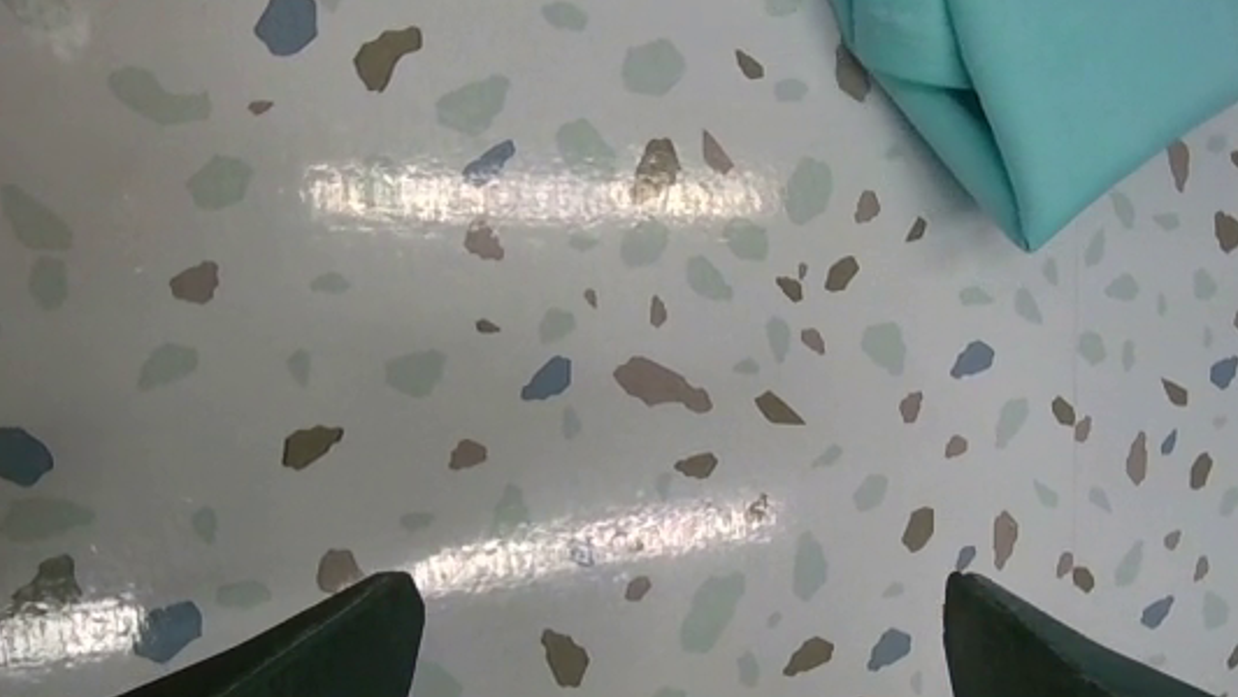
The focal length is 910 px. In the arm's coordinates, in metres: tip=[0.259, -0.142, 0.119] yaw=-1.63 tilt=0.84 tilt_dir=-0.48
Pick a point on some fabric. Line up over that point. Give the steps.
Fabric: at (1055, 26)
Where the gripper would land: (522, 497)
Gap right in the picture ≈ 0.141 m
Gap up in the picture ≈ 0.132 m
Picture right, in the arm's axes = (cos(yaw), sin(yaw)) = (cos(-1.63), sin(-1.63)) = (-0.059, -0.998)
Picture up, in the arm's axes = (-sin(yaw), cos(yaw)) = (0.998, -0.059)
Move = gap right × picture right + gap up × picture up = 0.141 × (-0.059, -0.998) + 0.132 × (0.998, -0.059) = (0.123, -0.149) m
New position = tip + move = (0.259, -0.142) + (0.123, -0.149) = (0.382, -0.291) m
Distance to move = √(0.123² + (-0.149)²) = 0.193 m
Lined up to begin with (within 0.02 m)? 0.193 ≥ 0.02, so no
